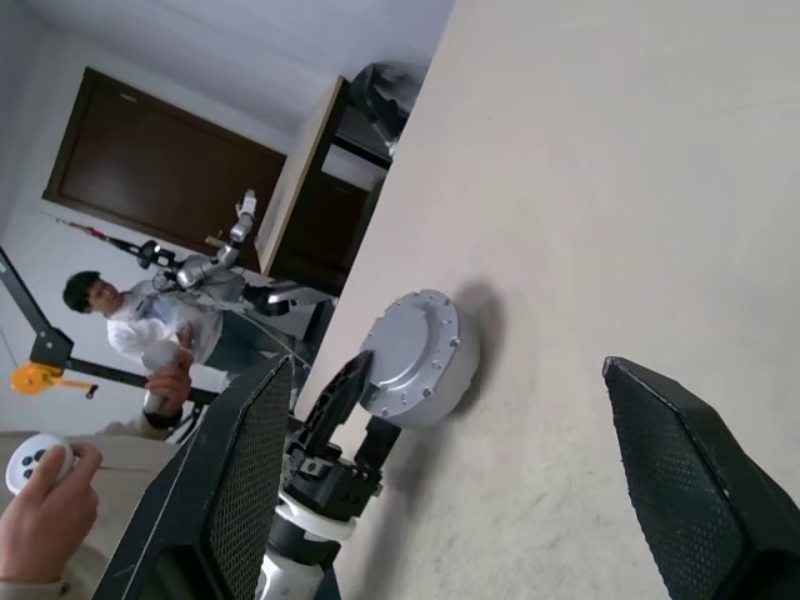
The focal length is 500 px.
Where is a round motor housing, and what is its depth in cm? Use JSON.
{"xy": [423, 344], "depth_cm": 30.5}
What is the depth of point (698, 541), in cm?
7.0
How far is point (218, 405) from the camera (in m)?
0.080
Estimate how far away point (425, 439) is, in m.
0.346
